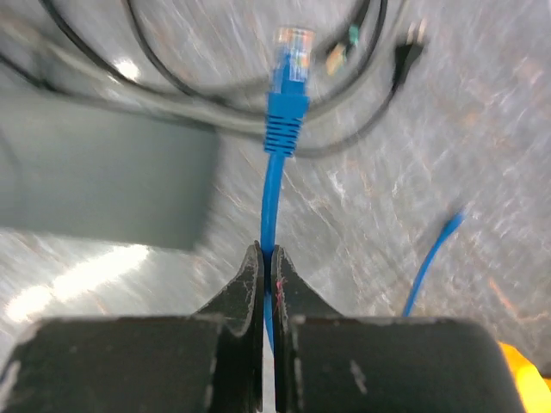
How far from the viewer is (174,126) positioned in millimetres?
277

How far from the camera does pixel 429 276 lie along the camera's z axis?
359 millimetres

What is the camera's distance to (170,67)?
10.66 inches

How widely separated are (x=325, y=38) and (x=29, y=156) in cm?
26.2

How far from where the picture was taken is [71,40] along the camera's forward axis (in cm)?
25.0

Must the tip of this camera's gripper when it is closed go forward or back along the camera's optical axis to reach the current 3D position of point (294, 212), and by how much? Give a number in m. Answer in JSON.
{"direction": "forward", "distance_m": 0.164}

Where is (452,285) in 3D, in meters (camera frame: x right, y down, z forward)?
(0.197, 0.086, 0.368)

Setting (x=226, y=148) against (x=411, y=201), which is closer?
(x=226, y=148)

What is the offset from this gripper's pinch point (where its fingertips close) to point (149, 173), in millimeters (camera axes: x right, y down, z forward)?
(-101, -49, 129)

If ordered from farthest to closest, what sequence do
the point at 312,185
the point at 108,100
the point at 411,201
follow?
the point at 411,201 → the point at 312,185 → the point at 108,100

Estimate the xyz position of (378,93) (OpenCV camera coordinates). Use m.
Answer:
(0.098, -0.108, 0.316)

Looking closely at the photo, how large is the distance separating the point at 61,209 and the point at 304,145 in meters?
0.209

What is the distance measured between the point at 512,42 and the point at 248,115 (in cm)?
29.0

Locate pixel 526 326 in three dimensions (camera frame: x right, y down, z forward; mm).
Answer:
(307, 145, 404)

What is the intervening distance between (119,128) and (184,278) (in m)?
0.137

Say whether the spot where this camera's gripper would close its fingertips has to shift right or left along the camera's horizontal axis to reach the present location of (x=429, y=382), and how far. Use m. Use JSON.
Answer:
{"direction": "right", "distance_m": 0.016}

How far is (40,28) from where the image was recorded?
0.246 meters

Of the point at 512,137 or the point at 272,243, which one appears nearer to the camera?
the point at 272,243

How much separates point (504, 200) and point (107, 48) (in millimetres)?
418

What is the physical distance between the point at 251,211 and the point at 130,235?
0.343 ft

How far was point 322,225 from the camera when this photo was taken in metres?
0.321

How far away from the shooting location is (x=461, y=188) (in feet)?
1.162

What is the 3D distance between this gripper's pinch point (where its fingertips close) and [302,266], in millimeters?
179

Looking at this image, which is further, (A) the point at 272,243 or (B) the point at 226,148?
(B) the point at 226,148

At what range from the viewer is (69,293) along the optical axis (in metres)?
0.275

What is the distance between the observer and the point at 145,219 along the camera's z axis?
0.282 meters

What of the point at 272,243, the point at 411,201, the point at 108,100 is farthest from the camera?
the point at 411,201
